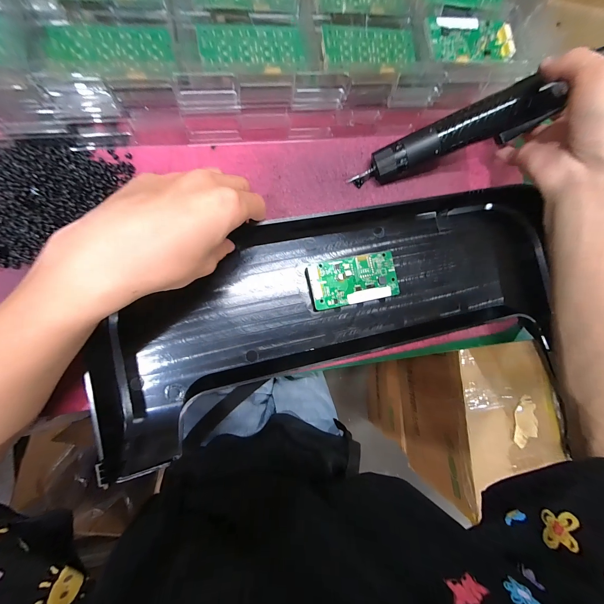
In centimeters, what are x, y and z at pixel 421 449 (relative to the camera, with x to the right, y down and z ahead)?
(32.8, 40.4, 74.1)

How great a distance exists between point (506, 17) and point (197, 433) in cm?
62.7

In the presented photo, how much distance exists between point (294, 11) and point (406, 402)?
849 millimetres

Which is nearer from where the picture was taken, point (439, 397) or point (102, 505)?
point (439, 397)

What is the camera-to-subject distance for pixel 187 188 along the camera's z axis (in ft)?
0.542

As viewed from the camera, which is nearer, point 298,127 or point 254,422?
point 298,127

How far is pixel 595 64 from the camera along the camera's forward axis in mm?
185

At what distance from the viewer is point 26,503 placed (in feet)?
2.270

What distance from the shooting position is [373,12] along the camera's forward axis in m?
0.274

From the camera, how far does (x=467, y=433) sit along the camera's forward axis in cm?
57.5

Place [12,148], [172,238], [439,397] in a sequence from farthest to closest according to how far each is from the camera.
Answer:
1. [439,397]
2. [12,148]
3. [172,238]

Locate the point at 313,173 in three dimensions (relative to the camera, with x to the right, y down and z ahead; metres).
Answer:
(0.013, -0.140, 0.296)

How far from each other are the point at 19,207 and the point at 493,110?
1.408ft

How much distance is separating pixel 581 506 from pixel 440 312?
0.600ft

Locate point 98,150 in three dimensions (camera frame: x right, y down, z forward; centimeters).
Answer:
(-19.5, -14.5, 25.8)

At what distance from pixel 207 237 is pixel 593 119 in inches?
10.76

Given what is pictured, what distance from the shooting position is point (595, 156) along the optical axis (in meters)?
0.188

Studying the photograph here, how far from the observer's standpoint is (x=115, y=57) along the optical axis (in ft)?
0.741

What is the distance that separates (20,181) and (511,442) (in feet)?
2.975

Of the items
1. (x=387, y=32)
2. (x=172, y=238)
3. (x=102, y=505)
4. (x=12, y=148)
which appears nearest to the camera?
(x=172, y=238)

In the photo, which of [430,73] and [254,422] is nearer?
[430,73]

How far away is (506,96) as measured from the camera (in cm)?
24.7

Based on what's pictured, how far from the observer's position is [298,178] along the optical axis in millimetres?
292
